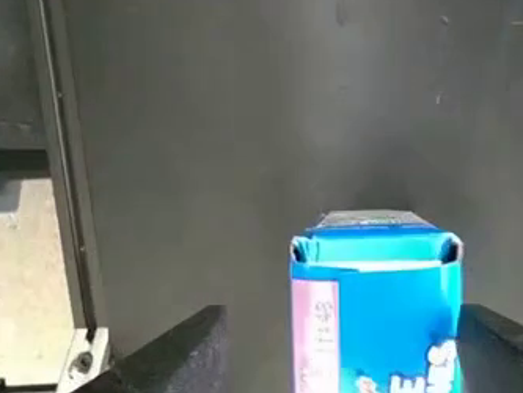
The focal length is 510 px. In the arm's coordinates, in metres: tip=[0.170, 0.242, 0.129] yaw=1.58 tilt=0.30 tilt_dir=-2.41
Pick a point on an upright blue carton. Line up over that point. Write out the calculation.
Upright blue carton: pixel (376, 374)
Spot straight below the gripper: (359, 328)
Gap right in the picture ~ 0.004 m
Gap up in the picture ~ -0.010 m
Picture right, in the arm's axes = (cos(yaw), sin(yaw)) = (cos(1.58), sin(1.58)) = (-0.009, 1.000)
Picture up, in the arm's axes = (-sin(yaw), cos(yaw)) = (-1.000, -0.009)
Move = gap right * picture right + gap up * picture up = 0.004 * (-0.009, 1.000) + (-0.010) * (-1.000, -0.009) = (0.010, 0.004) m
Goal = tip + move = (0.170, 0.242) + (0.010, 0.004) = (0.180, 0.246) m
Length of the move = sqrt(0.010**2 + 0.004**2) = 0.011 m
Already lined up (within 0.02 m)? 0.011 < 0.02, so yes
